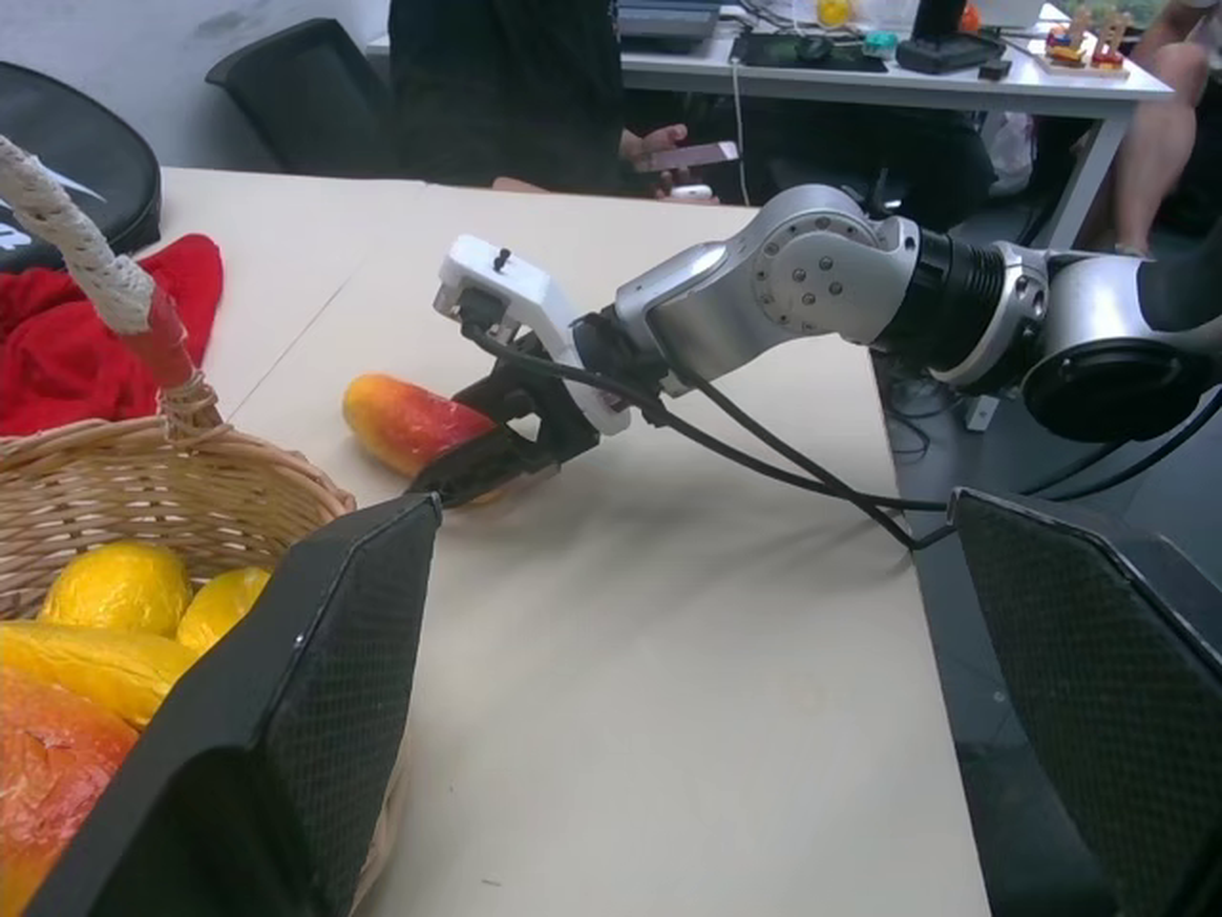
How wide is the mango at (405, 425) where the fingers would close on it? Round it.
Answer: 4 centimetres
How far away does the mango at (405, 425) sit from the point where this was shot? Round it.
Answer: 40 centimetres
